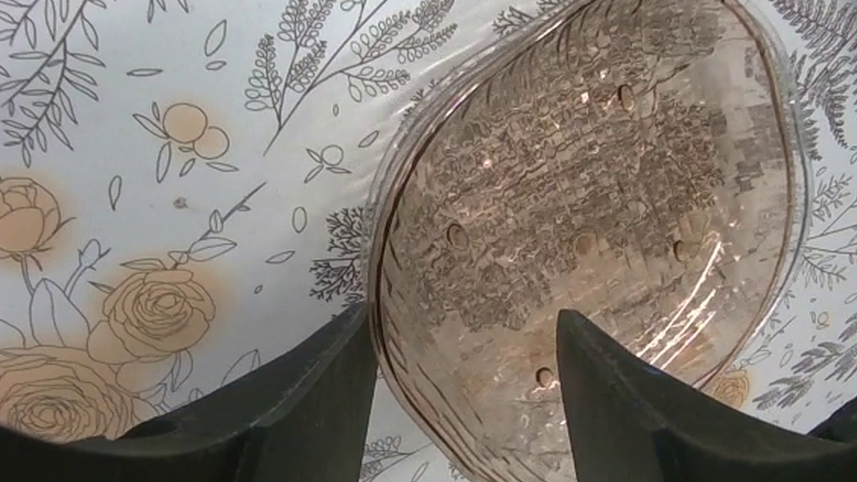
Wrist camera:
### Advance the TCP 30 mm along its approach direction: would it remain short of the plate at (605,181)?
yes

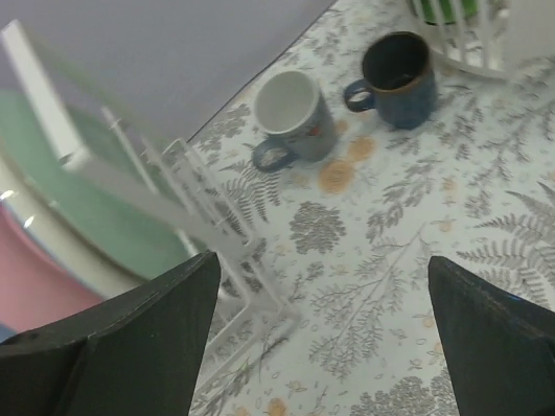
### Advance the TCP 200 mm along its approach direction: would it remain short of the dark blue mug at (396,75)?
yes

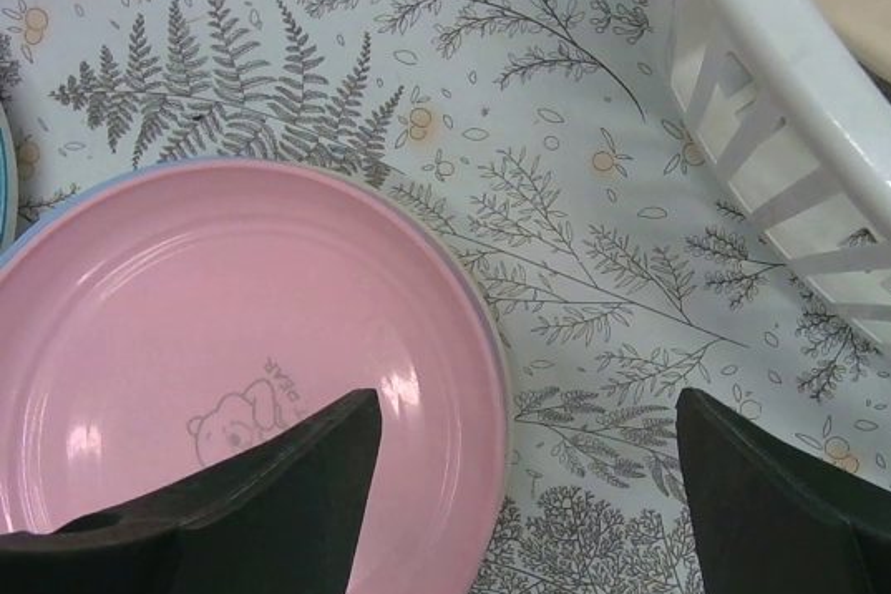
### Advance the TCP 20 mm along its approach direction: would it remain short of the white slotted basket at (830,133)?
no

